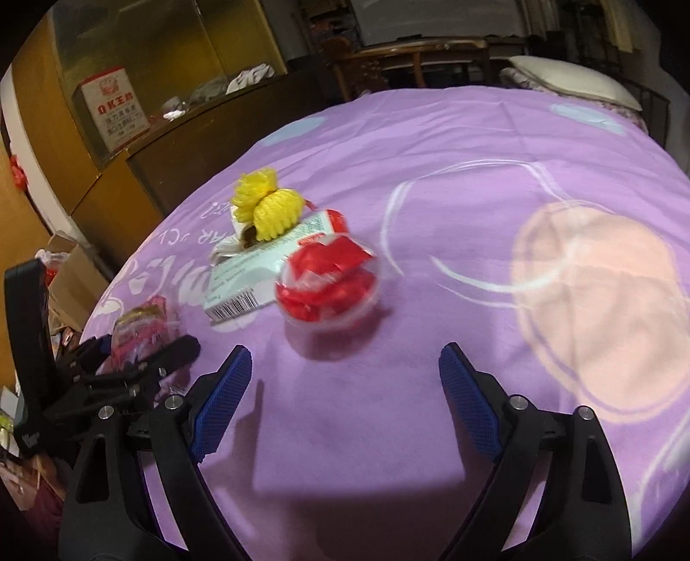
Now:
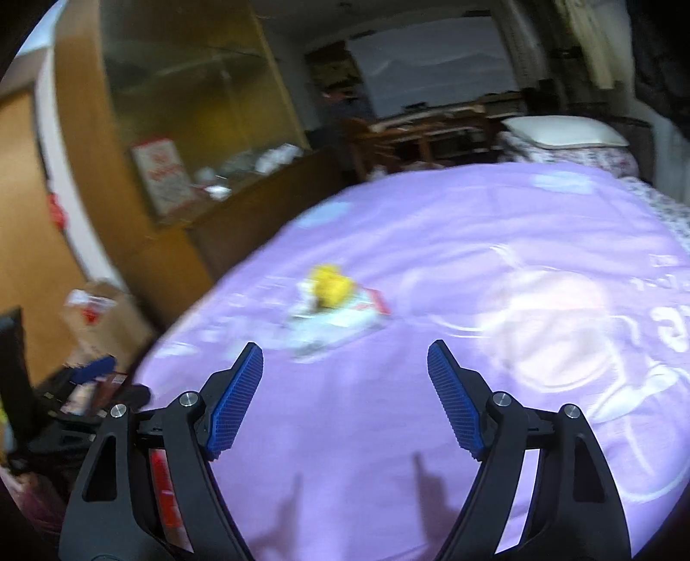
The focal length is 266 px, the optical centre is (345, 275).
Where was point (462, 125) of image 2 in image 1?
[460, 58]
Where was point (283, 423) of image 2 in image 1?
hidden
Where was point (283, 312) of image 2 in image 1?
[213, 247]
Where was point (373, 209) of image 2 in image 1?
[351, 120]
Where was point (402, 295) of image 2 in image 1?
[385, 222]
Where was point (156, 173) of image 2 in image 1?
[103, 105]
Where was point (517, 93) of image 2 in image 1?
[522, 39]
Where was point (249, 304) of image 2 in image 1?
[183, 240]
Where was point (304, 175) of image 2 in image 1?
[277, 97]
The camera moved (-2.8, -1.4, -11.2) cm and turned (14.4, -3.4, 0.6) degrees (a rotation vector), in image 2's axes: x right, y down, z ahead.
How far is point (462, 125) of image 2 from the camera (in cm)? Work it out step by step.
Match in image 1: (460, 58)
Lens distortion: too large to triangulate
Estimated depth ≈ 153.0 cm
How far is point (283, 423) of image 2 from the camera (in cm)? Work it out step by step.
Match in image 1: hidden, so can't triangulate
Estimated depth ≈ 21.0 cm
